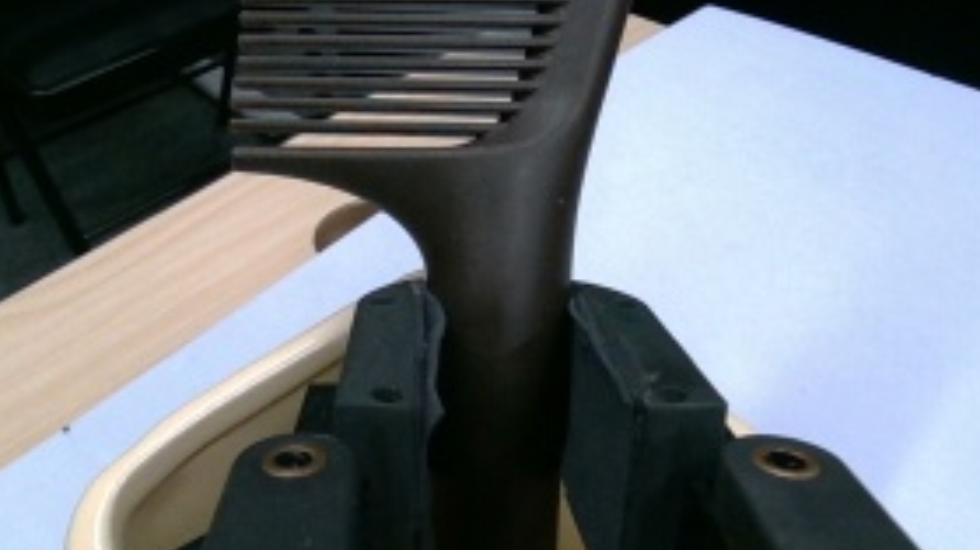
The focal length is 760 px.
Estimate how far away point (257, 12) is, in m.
0.101
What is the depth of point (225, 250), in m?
0.331
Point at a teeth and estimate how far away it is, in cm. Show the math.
Location: (400, 19)
Edge pixels: (243, 33), (554, 33)
Size in pixels = 554 - 243 = 311 px
True size ≈ 4.2 cm
Distance = focal length · true size / size in pixels = 760 · 4.2 / 311 = 10.3 cm
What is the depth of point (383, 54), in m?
0.100
